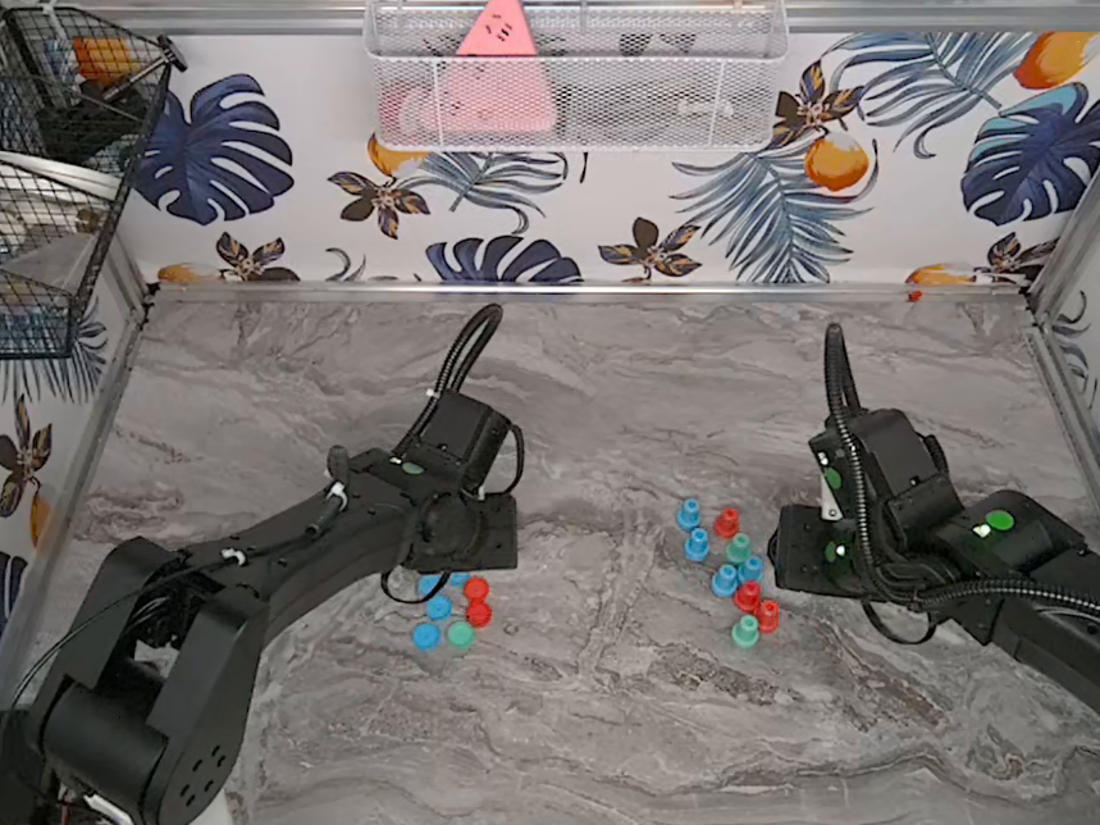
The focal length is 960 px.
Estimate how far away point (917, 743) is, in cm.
88.1
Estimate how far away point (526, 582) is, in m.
0.98
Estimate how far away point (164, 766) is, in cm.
46.9
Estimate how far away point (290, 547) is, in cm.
55.9
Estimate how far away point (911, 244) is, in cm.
124.0
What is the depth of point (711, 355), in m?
1.18
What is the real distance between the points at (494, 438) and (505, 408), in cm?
35.0
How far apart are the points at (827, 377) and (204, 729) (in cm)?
42.5
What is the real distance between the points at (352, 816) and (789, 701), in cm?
41.4
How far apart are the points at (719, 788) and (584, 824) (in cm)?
12.5
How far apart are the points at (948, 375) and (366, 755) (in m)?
0.80
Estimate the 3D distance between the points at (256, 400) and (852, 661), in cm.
72.1
